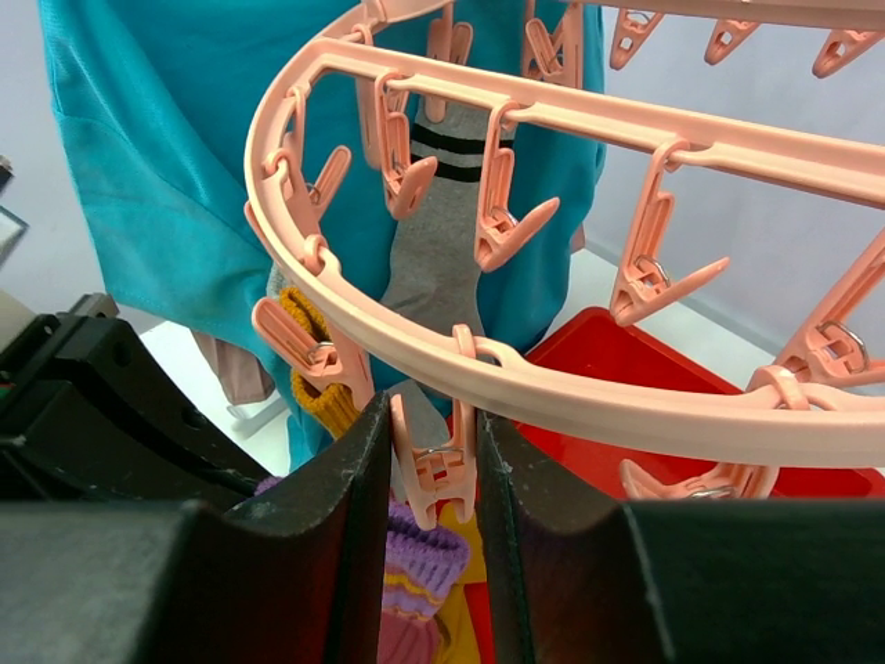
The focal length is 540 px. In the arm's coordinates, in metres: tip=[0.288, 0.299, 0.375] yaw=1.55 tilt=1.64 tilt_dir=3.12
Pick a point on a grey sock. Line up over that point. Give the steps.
Grey sock: at (436, 255)
Spot straight below the gripper: (433, 409)
Gap right in the image ≈ -0.009 m
Gap up in the image ≈ 0.244 m
Image right, in the arm's axes = (cos(yaw), sin(yaw)) = (cos(1.55), sin(1.55)) = (0.021, 1.000)
Image up, in the arm's axes = (-sin(yaw), cos(yaw)) = (-1.000, 0.021)
Move = gap right * image right + gap up * image up = -0.009 * (0.021, 1.000) + 0.244 * (-1.000, 0.021) = (-0.244, -0.004) m
New position = tip + move = (0.288, 0.299) + (-0.244, -0.004) = (0.044, 0.295) m
Length of the move = sqrt((-0.244)^2 + (-0.004)^2) = 0.244 m
Lined up before moving (within 0.02 m)? 0.244 >= 0.02, so no
